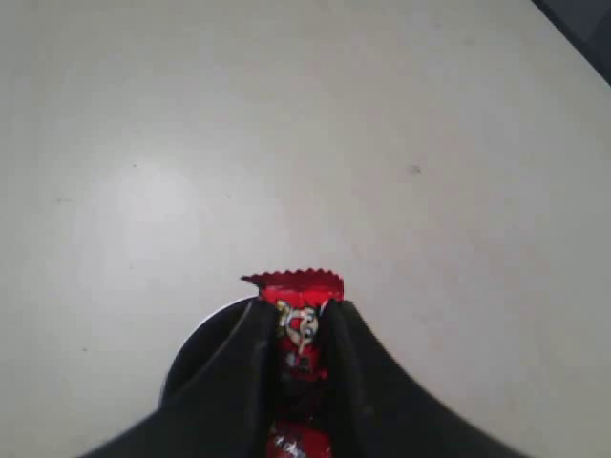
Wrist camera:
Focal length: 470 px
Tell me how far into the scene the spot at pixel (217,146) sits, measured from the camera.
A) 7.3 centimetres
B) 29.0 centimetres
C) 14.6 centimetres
B) 29.0 centimetres

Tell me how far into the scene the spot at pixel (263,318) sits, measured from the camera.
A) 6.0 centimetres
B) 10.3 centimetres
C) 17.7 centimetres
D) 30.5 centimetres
B) 10.3 centimetres

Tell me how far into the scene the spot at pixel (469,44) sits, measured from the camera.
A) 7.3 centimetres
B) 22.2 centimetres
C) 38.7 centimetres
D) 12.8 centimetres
C) 38.7 centimetres

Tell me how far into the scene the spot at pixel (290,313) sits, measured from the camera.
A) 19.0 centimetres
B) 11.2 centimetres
B) 11.2 centimetres

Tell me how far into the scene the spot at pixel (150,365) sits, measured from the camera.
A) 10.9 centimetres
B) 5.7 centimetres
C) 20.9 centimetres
C) 20.9 centimetres

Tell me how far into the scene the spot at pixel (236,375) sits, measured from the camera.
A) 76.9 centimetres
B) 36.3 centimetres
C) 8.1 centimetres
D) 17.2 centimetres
C) 8.1 centimetres

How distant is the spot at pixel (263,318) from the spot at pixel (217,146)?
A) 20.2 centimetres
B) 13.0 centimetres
A) 20.2 centimetres

